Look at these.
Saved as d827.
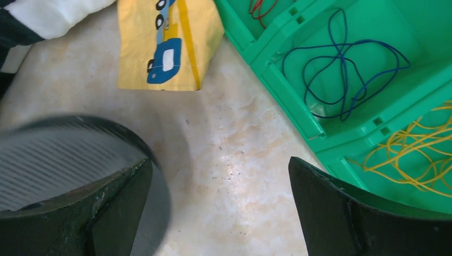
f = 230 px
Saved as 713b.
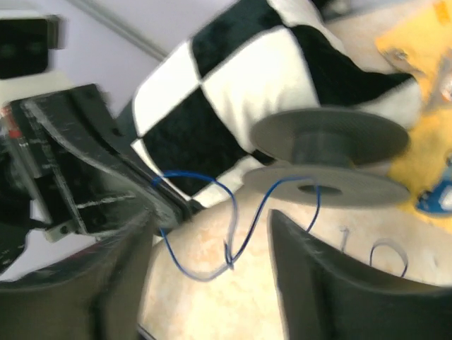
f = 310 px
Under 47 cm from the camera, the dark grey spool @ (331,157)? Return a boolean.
true

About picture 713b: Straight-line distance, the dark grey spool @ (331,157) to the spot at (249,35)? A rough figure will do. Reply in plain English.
The spot at (249,35) lies at a distance from the dark grey spool @ (331,157) of about 22 cm.

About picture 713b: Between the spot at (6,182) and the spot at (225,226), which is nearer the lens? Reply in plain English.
Between the spot at (225,226) and the spot at (6,182), the lens is nearest to the spot at (6,182).

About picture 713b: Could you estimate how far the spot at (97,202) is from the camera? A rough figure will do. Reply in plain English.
The distance between the lens and the spot at (97,202) is 21 cm.

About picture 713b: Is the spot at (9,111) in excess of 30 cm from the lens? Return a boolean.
false

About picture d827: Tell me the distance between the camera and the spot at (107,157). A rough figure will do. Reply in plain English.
The range from the camera to the spot at (107,157) is 22 cm.

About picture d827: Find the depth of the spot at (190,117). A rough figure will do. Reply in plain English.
The estimated depth of the spot at (190,117) from the camera is 31 cm.

